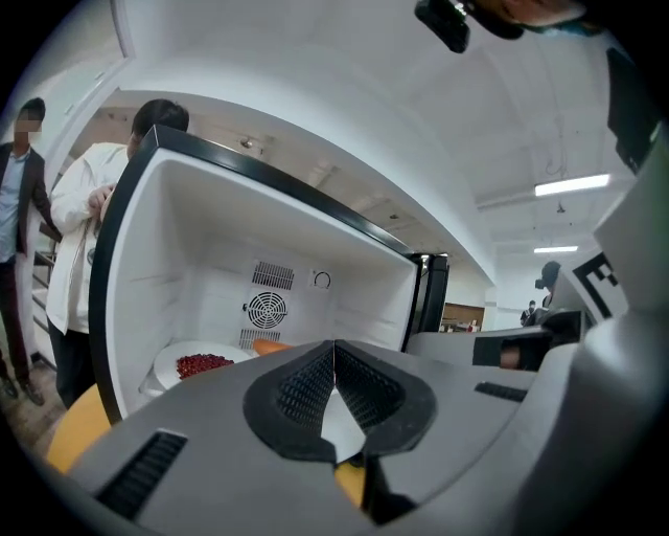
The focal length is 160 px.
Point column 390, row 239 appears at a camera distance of 216mm.
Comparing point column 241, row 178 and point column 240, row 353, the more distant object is point column 240, row 353.
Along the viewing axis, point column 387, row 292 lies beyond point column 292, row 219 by 132mm.
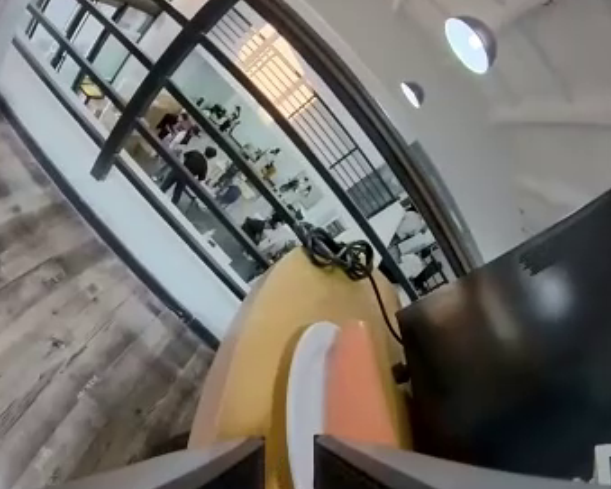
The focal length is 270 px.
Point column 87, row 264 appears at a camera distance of 744mm.
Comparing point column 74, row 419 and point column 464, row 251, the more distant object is point column 464, row 251.
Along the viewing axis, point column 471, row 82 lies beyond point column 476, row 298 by 3375mm.
